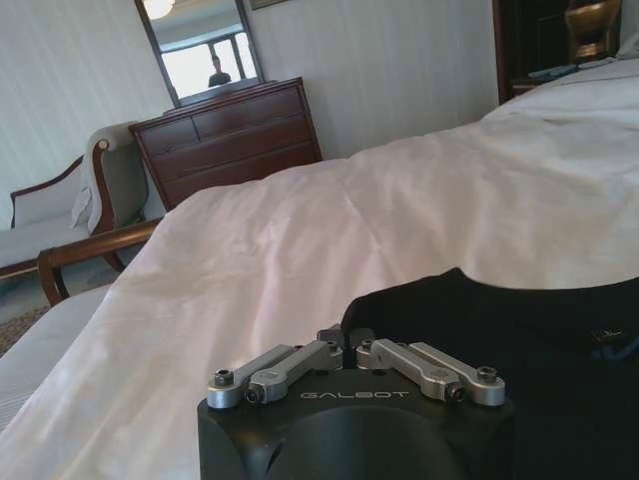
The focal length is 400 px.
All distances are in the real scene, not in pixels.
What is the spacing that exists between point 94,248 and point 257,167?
1.527m

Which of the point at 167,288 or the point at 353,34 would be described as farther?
the point at 353,34

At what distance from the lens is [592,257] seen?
43.5 centimetres

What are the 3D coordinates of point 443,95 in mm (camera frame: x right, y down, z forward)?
(958, -1166, 3064)

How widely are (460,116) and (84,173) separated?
9.005 feet

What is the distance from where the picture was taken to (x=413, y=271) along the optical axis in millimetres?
497

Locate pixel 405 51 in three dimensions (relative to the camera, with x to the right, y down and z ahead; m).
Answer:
(0.630, -1.441, 2.920)

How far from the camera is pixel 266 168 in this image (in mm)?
2656

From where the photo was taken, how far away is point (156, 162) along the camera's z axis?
2.559 m

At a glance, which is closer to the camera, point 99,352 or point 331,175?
point 99,352

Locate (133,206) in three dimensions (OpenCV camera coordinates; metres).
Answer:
(-1.275, -0.257, 2.649)

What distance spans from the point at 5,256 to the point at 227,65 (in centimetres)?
192.7

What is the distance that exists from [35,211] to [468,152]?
10.420 feet

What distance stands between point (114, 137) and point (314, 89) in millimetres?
1434

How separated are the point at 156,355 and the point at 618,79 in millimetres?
1102

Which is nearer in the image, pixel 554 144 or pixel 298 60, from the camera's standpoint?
pixel 554 144

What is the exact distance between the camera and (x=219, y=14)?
266.7 centimetres

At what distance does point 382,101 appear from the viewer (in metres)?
3.031

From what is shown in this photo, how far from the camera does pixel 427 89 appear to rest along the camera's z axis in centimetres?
303.6

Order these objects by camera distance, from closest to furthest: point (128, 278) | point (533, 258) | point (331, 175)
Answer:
point (533, 258) < point (128, 278) < point (331, 175)

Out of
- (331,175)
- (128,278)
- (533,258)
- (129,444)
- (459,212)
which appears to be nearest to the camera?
(129,444)

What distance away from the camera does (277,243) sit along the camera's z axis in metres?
0.692

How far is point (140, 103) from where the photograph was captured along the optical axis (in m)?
2.827
